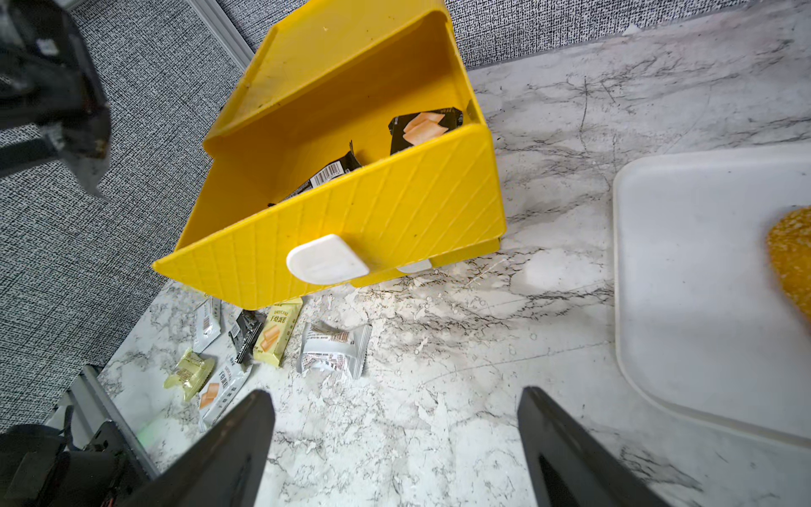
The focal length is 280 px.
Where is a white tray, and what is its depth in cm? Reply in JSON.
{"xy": [714, 336], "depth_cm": 20.7}
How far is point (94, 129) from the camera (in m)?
0.119
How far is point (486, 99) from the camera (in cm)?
47.0
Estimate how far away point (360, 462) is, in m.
0.266
